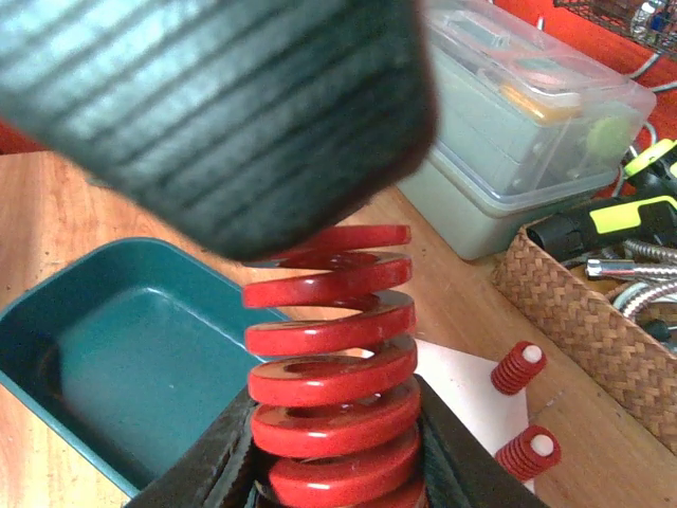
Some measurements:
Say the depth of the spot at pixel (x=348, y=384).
6.7 centimetres

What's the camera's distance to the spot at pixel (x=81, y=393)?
34.2 centimetres

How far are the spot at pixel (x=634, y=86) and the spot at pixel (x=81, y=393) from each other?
61.7 centimetres

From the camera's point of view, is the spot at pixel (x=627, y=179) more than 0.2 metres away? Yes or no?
Yes

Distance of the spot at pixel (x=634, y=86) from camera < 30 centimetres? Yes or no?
No

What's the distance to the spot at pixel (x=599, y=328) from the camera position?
40.0 centimetres

